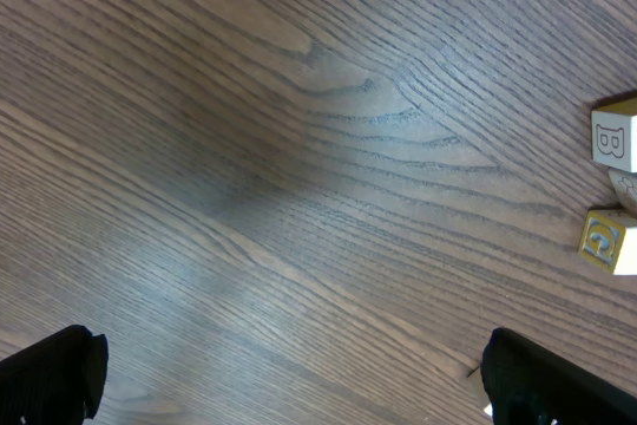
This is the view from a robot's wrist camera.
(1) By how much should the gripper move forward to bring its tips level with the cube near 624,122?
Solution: Around 0.123 m
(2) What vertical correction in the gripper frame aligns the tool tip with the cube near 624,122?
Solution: 0.029 m up
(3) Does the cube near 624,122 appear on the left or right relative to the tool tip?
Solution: Right
